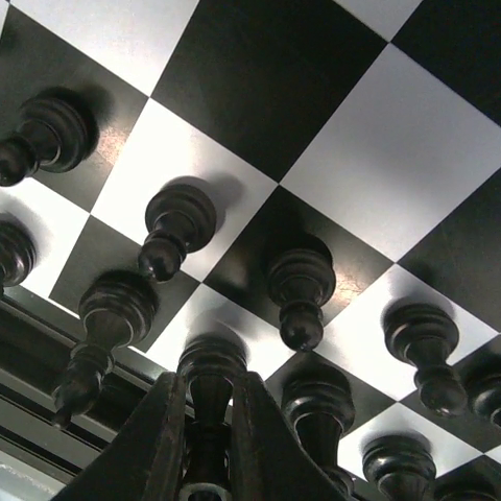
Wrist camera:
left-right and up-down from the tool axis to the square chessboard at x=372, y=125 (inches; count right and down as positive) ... [1.2, -2.3]
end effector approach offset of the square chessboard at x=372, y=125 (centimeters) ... 0.9
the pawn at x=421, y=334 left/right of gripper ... right
